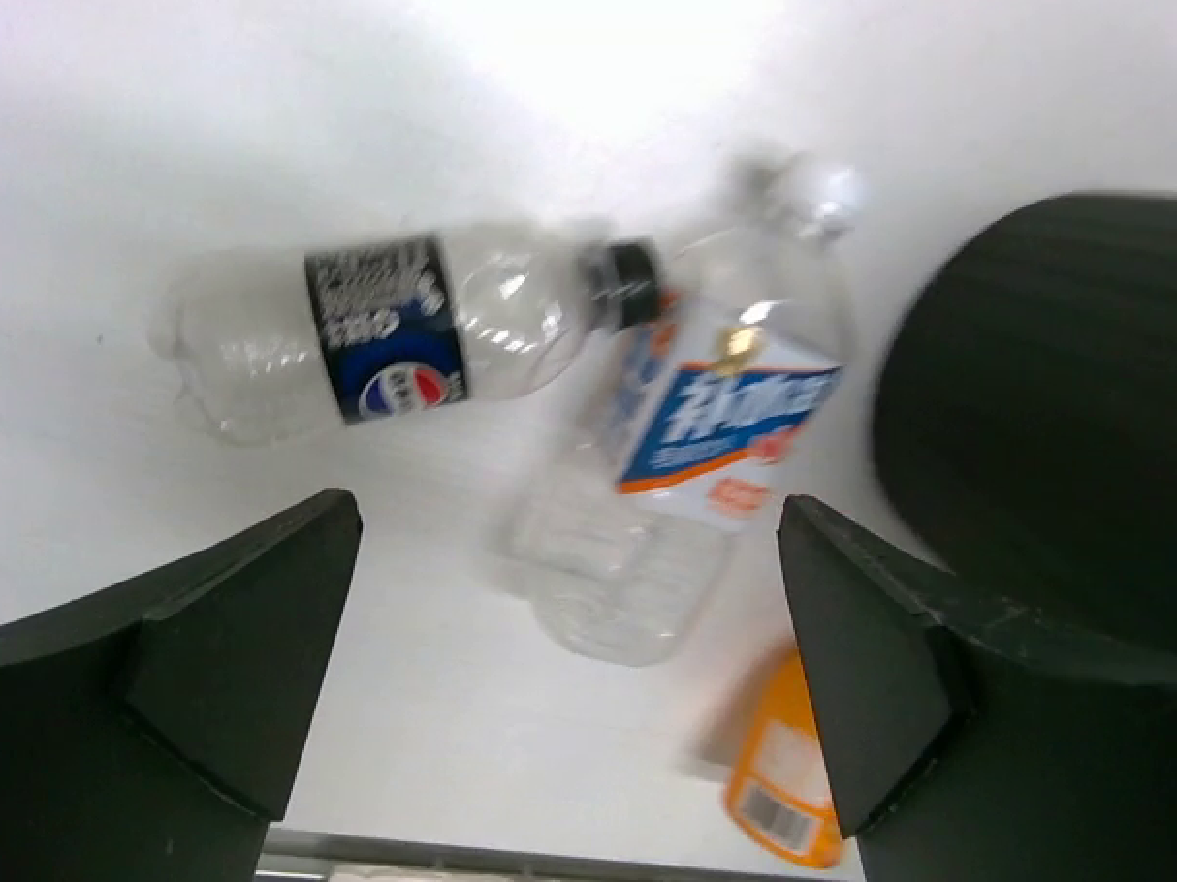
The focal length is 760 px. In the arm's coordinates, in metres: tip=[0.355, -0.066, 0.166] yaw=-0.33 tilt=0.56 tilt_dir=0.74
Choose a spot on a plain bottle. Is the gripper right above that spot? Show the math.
Plain bottle: at (289, 344)
Going straight down, the gripper lands at: (485, 359)
Offset right in the image ≈ -0.056 m
Offset up in the image ≈ 0.010 m
Image right, in the arm's axes = (cos(yaw), sin(yaw)) = (cos(-0.33), sin(-0.33)) = (0.946, -0.324)
Image up, in the arm's axes = (-sin(yaw), cos(yaw)) = (0.324, 0.946)
Move = offset right × image right + offset up × image up = -0.056 × (0.946, -0.324) + 0.010 × (0.324, 0.946) = (-0.050, 0.028) m
Target = tip + move = (0.355, -0.066) + (-0.050, 0.028) = (0.305, -0.038) m
Distance to move = √((-0.050)² + 0.028²) = 0.057 m
Lined up (within 0.02 m)? 0.057 ≥ 0.02, so no
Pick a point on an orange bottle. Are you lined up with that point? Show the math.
Orange bottle: at (776, 799)
Going straight down, the gripper lands at: (485, 359)
Offset right in the image ≈ 0.125 m
Offset up in the image ≈ -0.230 m
Image right, in the arm's axes = (cos(yaw), sin(yaw)) = (cos(-0.33), sin(-0.33)) = (0.946, -0.324)
Image up, in the arm's axes = (-sin(yaw), cos(yaw)) = (0.324, 0.946)
Move = offset right × image right + offset up × image up = 0.125 × (0.946, -0.324) + (-0.230) × (0.324, 0.946) = (0.044, -0.258) m
Target = tip + move = (0.355, -0.066) + (0.044, -0.258) = (0.399, -0.324) m
Distance to move = √(0.044² + (-0.258)²) = 0.262 m
Lined up (within 0.02 m)? 0.262 ≥ 0.02, so no
